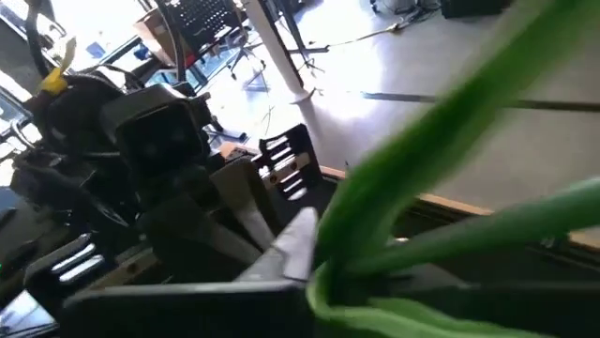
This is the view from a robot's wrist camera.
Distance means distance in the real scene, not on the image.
Q1. Distance from the spot at [461, 29] to the spot at [437, 57]?
A1. The distance is about 0.41 meters.

Q2. Distance from the spot at [414, 47] to the spot at [424, 47]?
A2. The distance is about 0.09 meters.

Q3. Distance from the spot at [470, 29] to the spot at [347, 128]?
A3. The distance is about 1.34 meters.

